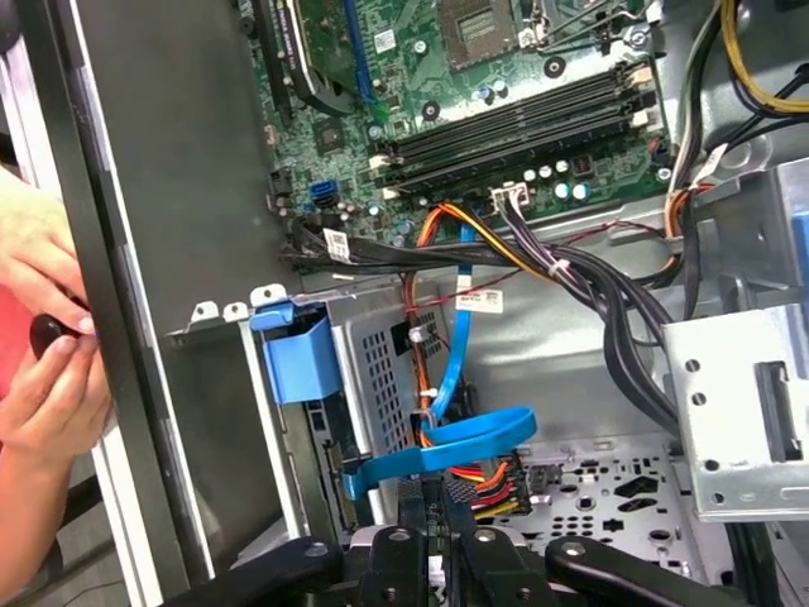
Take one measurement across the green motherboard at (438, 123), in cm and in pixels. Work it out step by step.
Physical size ≈ 25.3 cm
Edge pixels: (266, 123), (664, 123)
Size in pixels = 664 - 266 = 398 px
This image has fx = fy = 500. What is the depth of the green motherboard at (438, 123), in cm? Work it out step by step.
Distance = focal length × physical size / size in pixels = 500 × 25.3 / 398 = 31.8 cm
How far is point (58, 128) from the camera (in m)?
0.209
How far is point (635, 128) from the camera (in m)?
0.270
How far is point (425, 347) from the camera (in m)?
0.278
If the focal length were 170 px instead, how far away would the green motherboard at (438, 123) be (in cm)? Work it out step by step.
Distance = focal length × physical size / size in pixels = 170 × 25.3 / 398 = 10.8 cm
